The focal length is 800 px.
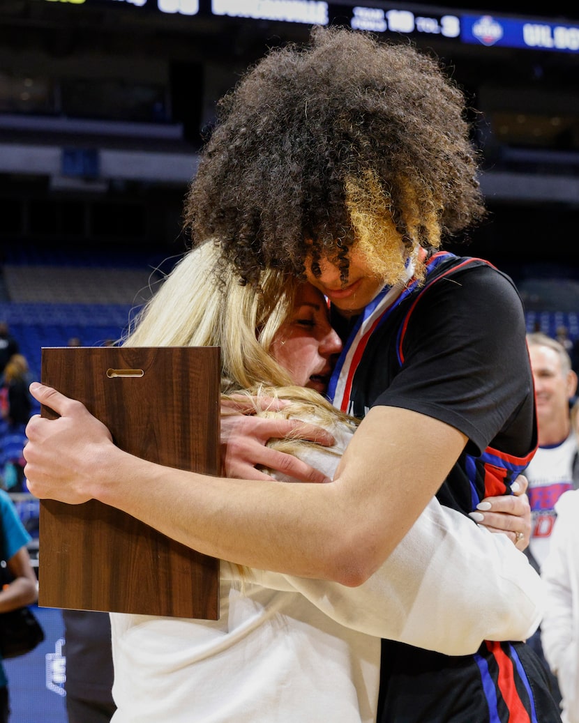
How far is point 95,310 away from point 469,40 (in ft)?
21.7

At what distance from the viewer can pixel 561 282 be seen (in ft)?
47.1

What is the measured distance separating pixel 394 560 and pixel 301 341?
1.39ft

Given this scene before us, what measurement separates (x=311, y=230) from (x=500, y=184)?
1221 centimetres

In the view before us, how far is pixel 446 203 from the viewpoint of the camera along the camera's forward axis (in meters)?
1.26

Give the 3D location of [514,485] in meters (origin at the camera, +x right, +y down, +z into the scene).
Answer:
(0.39, 0.21, 1.38)

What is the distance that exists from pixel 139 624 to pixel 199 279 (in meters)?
0.57

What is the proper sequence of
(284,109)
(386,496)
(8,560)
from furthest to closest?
(8,560) → (284,109) → (386,496)

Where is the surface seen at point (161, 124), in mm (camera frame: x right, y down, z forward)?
(-1949, -3611, 12227)

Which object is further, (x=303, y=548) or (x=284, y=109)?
(x=284, y=109)

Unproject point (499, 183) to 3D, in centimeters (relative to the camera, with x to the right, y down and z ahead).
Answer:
(331, -280, 1266)

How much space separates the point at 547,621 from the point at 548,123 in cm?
1373

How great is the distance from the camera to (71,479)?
1.16m

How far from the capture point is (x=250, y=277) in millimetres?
1268

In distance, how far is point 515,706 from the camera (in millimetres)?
1207

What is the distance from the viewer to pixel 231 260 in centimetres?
130

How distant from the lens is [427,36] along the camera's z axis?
315 inches

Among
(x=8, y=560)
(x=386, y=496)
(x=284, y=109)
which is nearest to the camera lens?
(x=386, y=496)

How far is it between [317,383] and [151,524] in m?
0.43

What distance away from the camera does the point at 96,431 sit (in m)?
1.16

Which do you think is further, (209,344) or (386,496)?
(209,344)

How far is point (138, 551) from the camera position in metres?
1.19

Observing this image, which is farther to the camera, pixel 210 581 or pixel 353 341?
pixel 353 341
